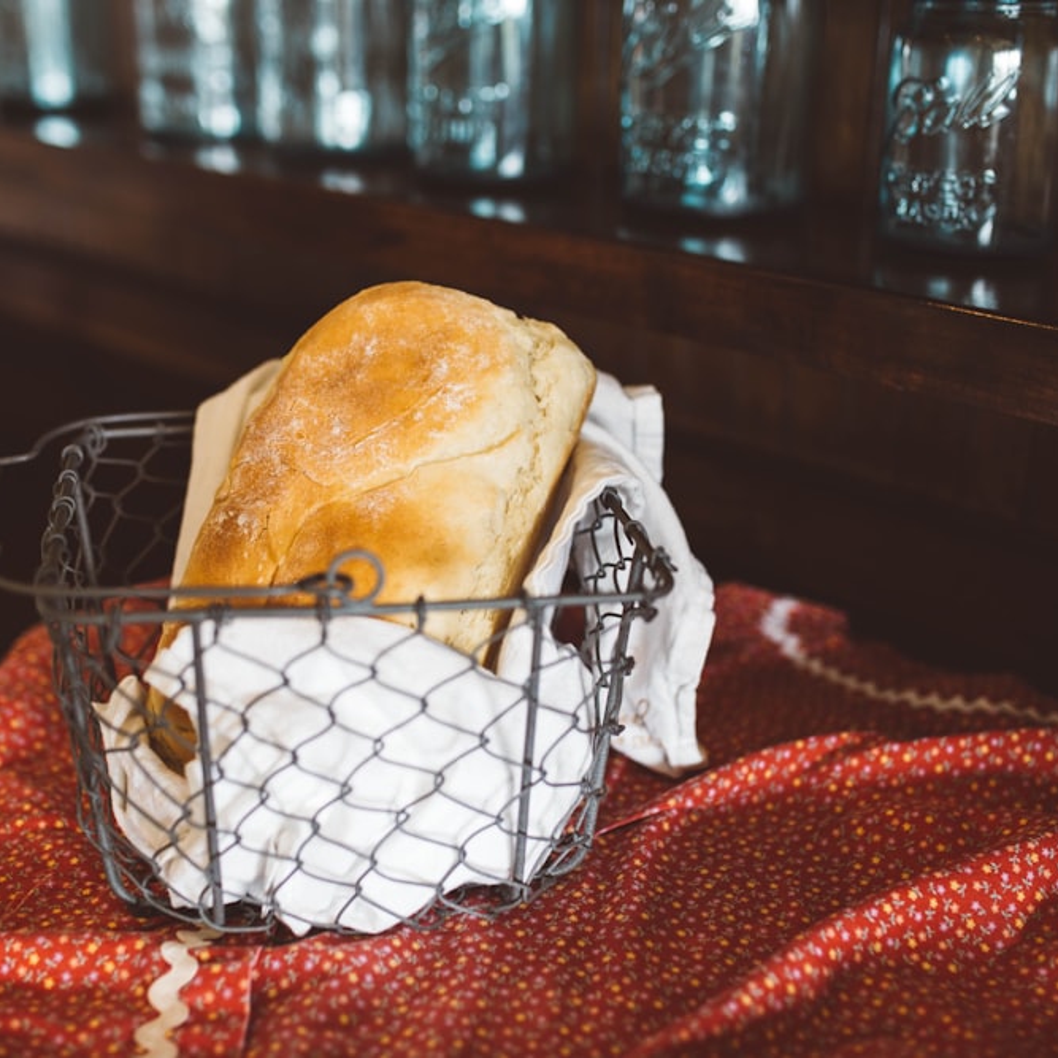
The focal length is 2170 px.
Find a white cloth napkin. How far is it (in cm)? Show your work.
Position in the image: (398, 714)
Opposite edges: (137, 843), (703, 567)
Apparent size = sqrt((703 - 137)**2 + (843 - 567)**2) = 630 px
True size ~ 24.4 cm
Depth = focal length * true size / apparent size = 2170 * 24.4 / 630 = 84.0 cm
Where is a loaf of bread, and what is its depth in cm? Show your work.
Position in the image: (395, 463)
Opposite edges: (148, 706), (557, 330)
Apparent size = sqrt((557 - 148)**2 + (706 - 330)**2) = 556 px
True size ~ 23.0 cm
Depth = focal length * true size / apparent size = 2170 * 23.0 / 556 = 89.8 cm
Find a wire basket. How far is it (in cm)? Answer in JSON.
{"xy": [308, 705], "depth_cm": 82.5}
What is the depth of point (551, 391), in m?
0.925
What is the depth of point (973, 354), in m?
0.946
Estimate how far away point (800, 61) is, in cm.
111.6
